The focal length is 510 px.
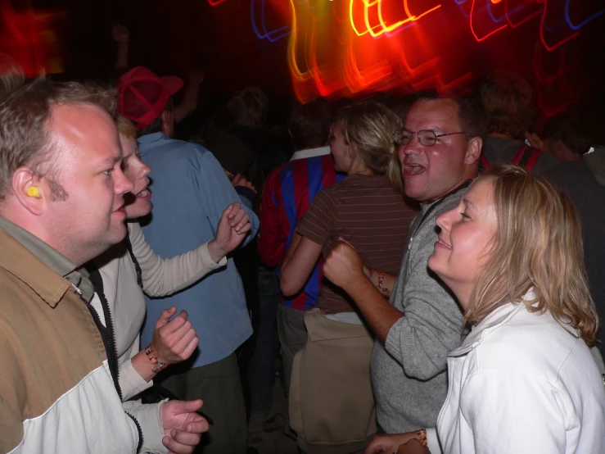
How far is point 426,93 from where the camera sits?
2467 mm

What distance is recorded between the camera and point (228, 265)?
9.74ft

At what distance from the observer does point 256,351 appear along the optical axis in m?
4.12

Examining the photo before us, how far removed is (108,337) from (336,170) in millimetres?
2112

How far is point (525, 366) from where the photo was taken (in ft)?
4.10

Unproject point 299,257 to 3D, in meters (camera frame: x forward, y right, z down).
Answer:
(2.86, -0.02, 0.17)

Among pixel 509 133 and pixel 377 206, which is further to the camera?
pixel 509 133

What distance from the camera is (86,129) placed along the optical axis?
1463 mm

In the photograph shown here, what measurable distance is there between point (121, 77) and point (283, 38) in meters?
10.9

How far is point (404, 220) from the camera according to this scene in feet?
9.29

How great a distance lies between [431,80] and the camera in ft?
42.1

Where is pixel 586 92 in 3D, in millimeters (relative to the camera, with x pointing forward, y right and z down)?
(11070, 6198, -2938)

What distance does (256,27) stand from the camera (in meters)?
12.7

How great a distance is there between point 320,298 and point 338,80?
1183cm

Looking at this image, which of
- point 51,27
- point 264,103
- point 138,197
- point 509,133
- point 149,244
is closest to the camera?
point 138,197

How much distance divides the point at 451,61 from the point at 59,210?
12.6m

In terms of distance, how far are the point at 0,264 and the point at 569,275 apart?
4.99 feet

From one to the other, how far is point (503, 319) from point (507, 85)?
2.65 metres

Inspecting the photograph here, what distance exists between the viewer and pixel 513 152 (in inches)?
141

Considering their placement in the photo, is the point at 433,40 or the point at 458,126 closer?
the point at 458,126

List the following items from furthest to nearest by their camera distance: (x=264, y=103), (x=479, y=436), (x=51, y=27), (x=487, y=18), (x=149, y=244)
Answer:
(x=487, y=18) → (x=51, y=27) → (x=264, y=103) → (x=149, y=244) → (x=479, y=436)

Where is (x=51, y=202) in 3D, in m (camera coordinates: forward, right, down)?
(1.41, -0.69, -0.07)

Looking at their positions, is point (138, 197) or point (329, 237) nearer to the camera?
point (138, 197)
